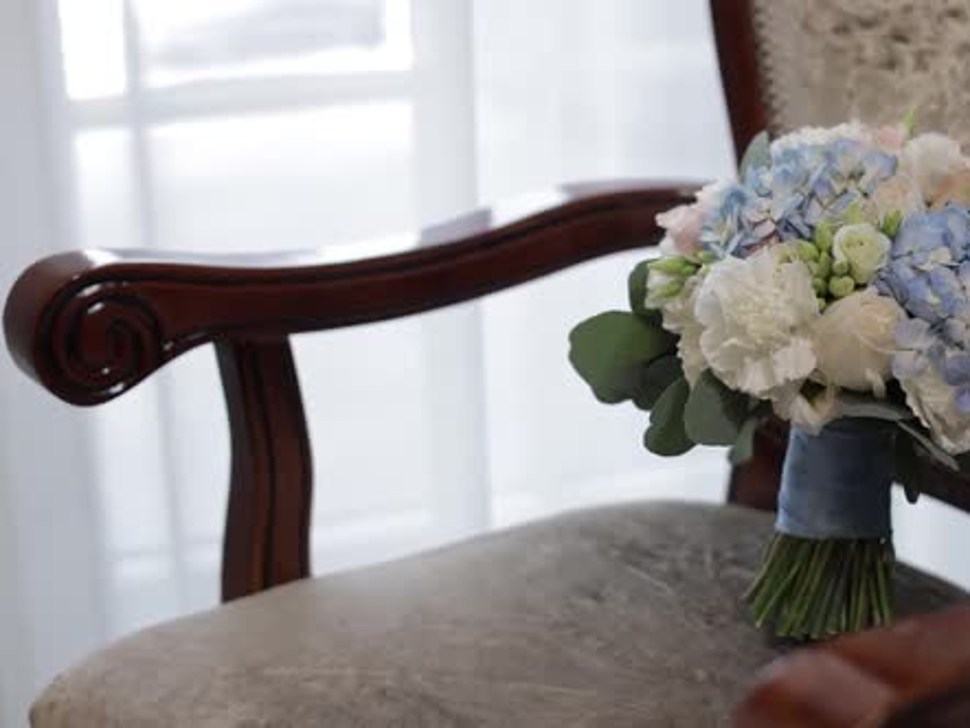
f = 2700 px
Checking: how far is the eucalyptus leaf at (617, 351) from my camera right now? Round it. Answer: About 1.4 m
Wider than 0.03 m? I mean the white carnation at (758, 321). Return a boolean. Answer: True
